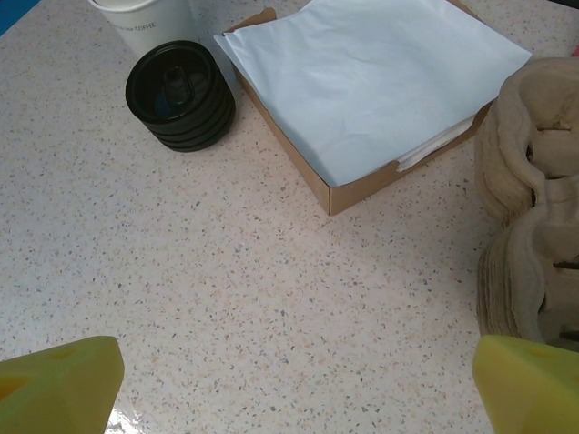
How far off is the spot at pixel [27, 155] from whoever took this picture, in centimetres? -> about 39.9 centimetres
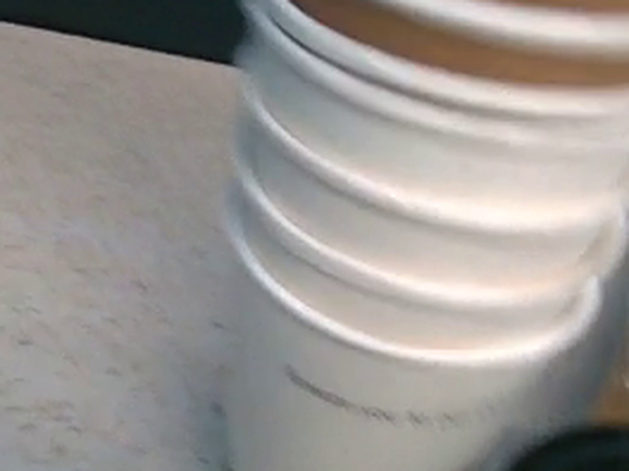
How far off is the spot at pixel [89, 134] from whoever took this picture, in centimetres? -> about 42.9 centimetres
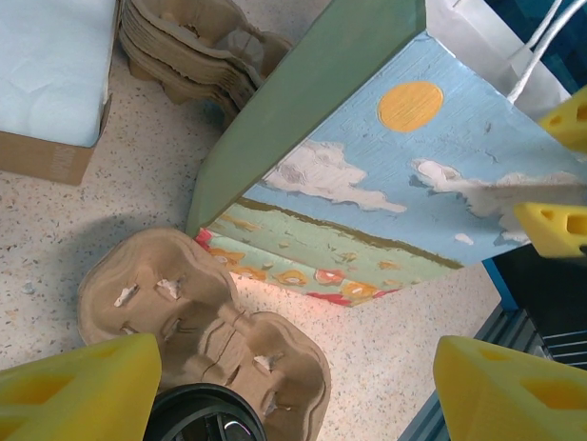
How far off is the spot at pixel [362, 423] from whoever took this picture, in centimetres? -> about 37.9 centimetres
